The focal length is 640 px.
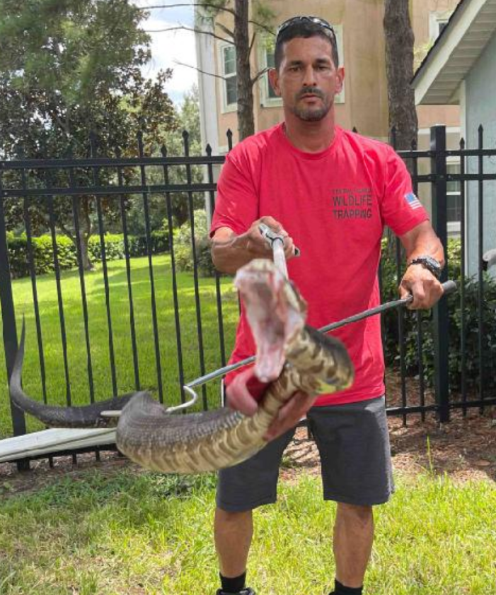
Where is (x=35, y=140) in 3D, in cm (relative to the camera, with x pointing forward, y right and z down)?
(2120, -707, -525)

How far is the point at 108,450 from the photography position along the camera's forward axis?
5.12m

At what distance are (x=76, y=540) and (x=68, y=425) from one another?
6.41 ft

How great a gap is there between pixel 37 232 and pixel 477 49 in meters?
25.7

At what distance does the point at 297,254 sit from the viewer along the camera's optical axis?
189 centimetres

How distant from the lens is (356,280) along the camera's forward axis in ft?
8.16

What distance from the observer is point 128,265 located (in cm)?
500

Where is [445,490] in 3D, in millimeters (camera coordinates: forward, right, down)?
(3930, 1219, 1195)

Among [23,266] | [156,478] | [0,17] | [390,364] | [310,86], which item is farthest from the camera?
[23,266]

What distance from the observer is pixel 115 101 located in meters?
24.3

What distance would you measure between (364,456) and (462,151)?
10.5 feet

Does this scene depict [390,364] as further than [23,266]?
No

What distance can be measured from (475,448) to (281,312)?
4395 mm

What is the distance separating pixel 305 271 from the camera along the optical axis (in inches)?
95.8

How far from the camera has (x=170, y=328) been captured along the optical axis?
10.4 metres

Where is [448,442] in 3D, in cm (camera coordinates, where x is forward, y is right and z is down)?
(505, 159, 115)

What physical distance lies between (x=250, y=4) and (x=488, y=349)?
30.9 ft

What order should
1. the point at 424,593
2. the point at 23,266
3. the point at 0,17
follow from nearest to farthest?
the point at 424,593
the point at 0,17
the point at 23,266

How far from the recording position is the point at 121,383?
7.23 metres

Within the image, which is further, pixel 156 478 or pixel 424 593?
pixel 156 478

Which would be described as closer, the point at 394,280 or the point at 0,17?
the point at 394,280

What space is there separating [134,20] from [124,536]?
826cm

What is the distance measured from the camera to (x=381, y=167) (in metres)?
2.52
